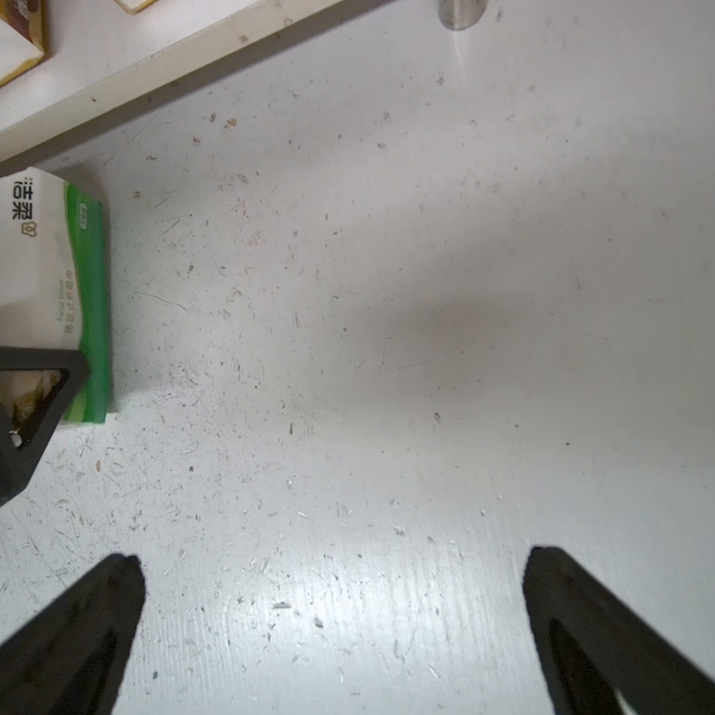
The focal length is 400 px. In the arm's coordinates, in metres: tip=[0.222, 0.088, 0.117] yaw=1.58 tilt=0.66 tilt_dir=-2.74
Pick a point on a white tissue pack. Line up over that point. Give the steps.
White tissue pack: at (9, 279)
Spot straight below the gripper: (391, 488)
Offset right in the image ≈ -0.196 m
Offset up in the image ≈ 0.102 m
Image right, in the arm's axes = (cos(yaw), sin(yaw)) = (cos(1.58), sin(1.58)) = (-0.009, 1.000)
Image up, in the arm's axes = (-sin(yaw), cos(yaw)) = (-1.000, -0.009)
Move = offset right × image right + offset up × image up = -0.196 × (-0.009, 1.000) + 0.102 × (-1.000, -0.009) = (-0.100, -0.197) m
Goal = tip + move = (0.222, 0.088) + (-0.100, -0.197) = (0.122, -0.109) m
Length of the move = √((-0.100)² + (-0.197)²) = 0.221 m
Lined up to begin with (within 0.02 m)? 0.221 ≥ 0.02, so no
